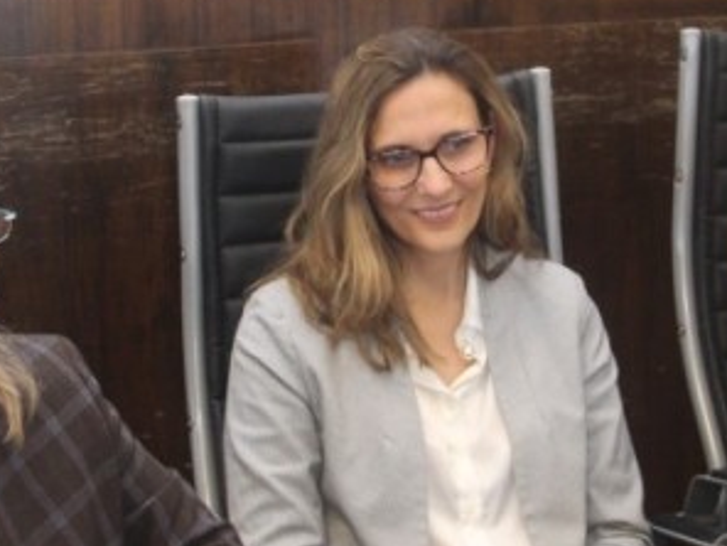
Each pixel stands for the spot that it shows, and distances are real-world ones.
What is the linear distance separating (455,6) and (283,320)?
100 centimetres

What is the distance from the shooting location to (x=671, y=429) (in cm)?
332

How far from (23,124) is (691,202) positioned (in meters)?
1.01

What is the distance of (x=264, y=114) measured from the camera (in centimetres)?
243

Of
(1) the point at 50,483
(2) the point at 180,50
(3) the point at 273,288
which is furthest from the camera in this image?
(2) the point at 180,50

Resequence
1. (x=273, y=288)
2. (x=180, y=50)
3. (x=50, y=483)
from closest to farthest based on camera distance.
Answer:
(x=50, y=483), (x=273, y=288), (x=180, y=50)

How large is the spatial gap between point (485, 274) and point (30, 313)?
92cm

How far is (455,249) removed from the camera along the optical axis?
2.22 meters

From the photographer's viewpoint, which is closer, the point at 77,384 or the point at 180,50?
the point at 77,384

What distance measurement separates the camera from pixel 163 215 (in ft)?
9.49

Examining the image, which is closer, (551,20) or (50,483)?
(50,483)

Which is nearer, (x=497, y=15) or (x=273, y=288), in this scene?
(x=273, y=288)

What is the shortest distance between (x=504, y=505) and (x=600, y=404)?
19 cm

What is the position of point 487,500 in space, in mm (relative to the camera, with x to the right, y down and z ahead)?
(146, 268, 2160)

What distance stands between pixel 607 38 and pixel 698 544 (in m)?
1.15

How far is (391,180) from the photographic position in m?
2.16

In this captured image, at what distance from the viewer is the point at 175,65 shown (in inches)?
112

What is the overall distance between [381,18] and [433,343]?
2.96 feet

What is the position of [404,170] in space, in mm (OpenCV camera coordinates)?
(48, -121, 2159)

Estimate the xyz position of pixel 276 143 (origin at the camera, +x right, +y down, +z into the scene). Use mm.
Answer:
(-116, -171, 2426)

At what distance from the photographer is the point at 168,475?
6.51ft

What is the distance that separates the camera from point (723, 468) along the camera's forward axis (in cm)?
240

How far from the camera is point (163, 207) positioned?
114 inches
